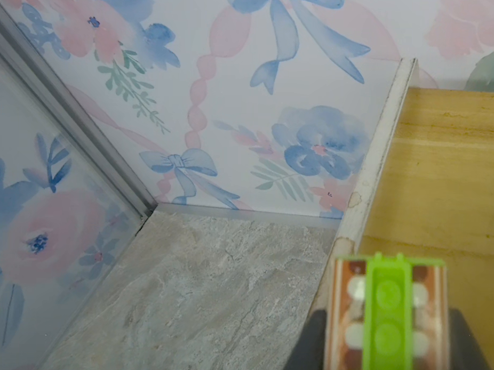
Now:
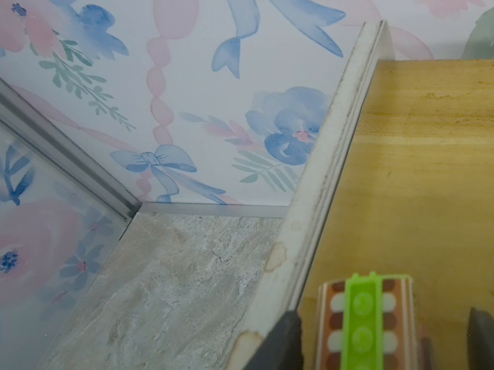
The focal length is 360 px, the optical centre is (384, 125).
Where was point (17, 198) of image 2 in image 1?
[54, 186]
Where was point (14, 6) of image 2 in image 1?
[90, 19]
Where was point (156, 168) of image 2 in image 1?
[179, 170]
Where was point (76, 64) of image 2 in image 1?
[131, 71]
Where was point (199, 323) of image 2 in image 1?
[210, 313]
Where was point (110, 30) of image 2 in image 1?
[168, 45]
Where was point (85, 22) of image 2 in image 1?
[149, 37]
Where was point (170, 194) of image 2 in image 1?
[187, 196]
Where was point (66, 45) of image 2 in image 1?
[127, 54]
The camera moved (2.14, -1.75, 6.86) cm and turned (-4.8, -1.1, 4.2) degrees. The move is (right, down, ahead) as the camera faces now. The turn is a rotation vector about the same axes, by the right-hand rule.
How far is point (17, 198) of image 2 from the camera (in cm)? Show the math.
In image 1: (54, 186)
Lens distortion: small
Without the rotation = (54, 186) rotated by (4.8, 1.1, -4.2) degrees = (75, 178)
Disparity in x = 75 − 17 = 58 px
Pixels from centre = 75 − 384 = -309 px
Depth = (focal length × move right − pixels from centre × move ahead) ÷ disparity = (360 × 2.14 − (-309) × 6.86) ÷ 58 = (770.4 − (-2119.74)) ÷ 58 = 2890.14 ÷ 58 = 49.8 cm
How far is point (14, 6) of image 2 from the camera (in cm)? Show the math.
In image 1: (90, 19)
Lens distortion: small, but non-square pixels can throw off triangulation
Depth ≈ 38.4 cm
